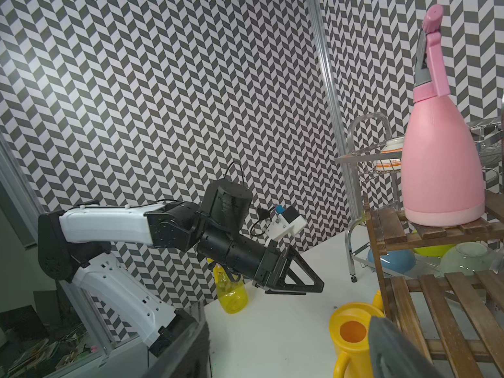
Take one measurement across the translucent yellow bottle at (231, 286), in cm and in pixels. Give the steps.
Real span ≈ 8.0 cm
Endpoints: (217, 291), (243, 282)
Span in the image = sqrt((243 - 217)^2 + (291 - 282)^2) = 28 px
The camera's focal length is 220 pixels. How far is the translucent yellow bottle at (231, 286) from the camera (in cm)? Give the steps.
Distance from the camera = focal length * real span / span in the image = 220 * 8.0 / 28 = 62.9 cm
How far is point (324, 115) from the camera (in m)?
0.869
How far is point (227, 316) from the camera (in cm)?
62.6
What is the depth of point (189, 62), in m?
0.662
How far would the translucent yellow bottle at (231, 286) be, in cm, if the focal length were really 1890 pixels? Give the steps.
Distance from the camera = focal length * real span / span in the image = 1890 * 8.0 / 28 = 540.0 cm
